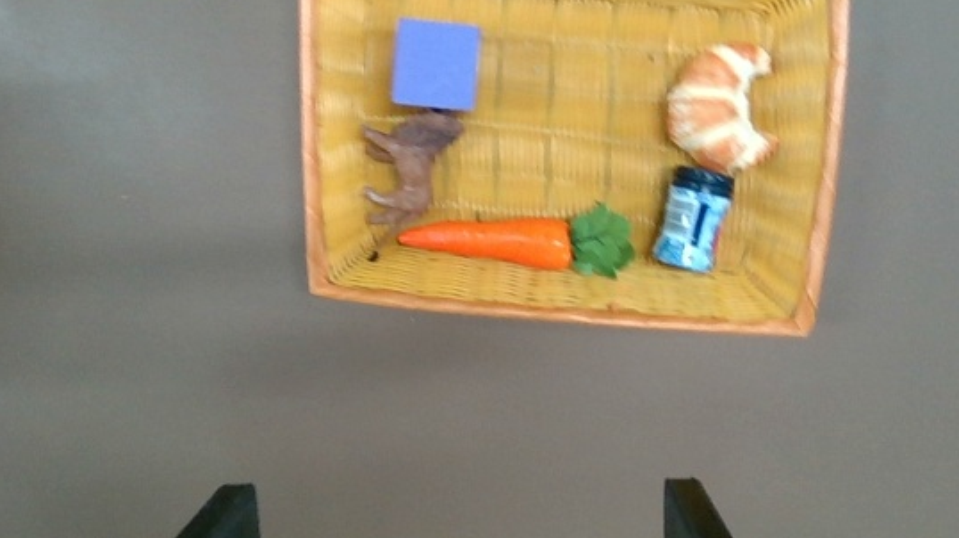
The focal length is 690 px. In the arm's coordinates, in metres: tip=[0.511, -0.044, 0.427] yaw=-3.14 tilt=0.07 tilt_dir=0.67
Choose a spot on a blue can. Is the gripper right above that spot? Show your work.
Blue can: pixel (697, 205)
Spot straight below the gripper: (520, 234)
Error right in the picture ≈ 0.137 m
Error up in the picture ≈ 0.025 m
Picture right, in the arm's axes = (cos(yaw), sin(yaw)) = (cos(-3.14), sin(-3.14)) = (-1.000, -0.002)
Picture up, in the arm's axes = (-sin(yaw), cos(yaw)) = (0.002, -1.000)
Move = error right × picture right + error up × picture up = 0.137 × (-1.000, -0.002) + 0.025 × (0.002, -1.000) = (-0.137, -0.025) m
Target = tip + move = (0.511, -0.044) + (-0.137, -0.025) = (0.374, -0.069) m
Distance to move = √((-0.137)² + (-0.025)²) = 0.139 m
Lined up (within 0.02 m)? 0.139 ≥ 0.02, so no
